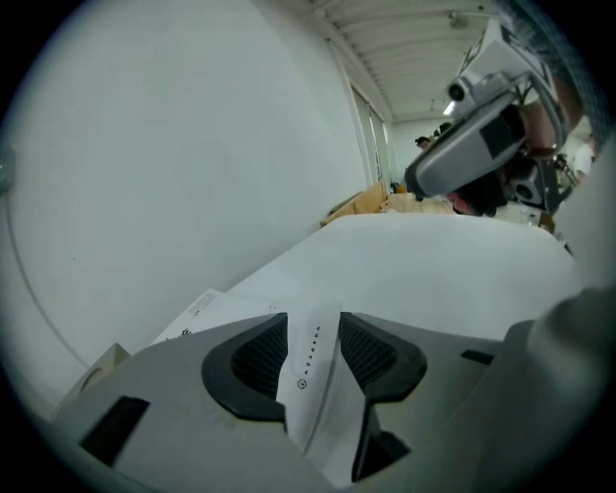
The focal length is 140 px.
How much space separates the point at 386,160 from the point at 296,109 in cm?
404.6

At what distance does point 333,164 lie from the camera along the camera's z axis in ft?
2.646

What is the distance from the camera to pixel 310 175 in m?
0.644

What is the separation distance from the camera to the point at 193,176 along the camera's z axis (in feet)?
0.940

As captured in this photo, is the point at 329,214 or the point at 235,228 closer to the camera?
the point at 235,228

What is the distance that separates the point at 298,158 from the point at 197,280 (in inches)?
23.06

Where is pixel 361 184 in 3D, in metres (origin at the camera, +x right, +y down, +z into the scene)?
(0.463, -0.540, 1.222)

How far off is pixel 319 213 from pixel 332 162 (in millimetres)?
361

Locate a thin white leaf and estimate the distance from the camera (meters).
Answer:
[310, 367], 0.113 meters

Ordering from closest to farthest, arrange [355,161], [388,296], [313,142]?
1. [388,296]
2. [313,142]
3. [355,161]

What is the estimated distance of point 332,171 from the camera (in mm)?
801

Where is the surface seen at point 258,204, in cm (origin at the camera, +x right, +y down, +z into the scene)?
(-16.7, -12.8, 44.7)

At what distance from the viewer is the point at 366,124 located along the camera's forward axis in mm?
2030

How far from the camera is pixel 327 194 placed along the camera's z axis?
76.9cm

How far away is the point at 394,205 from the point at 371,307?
71.50 inches

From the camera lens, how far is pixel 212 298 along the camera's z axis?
21.2cm

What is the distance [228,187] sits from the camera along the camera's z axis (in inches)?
14.30

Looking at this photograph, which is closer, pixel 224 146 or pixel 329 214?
pixel 224 146
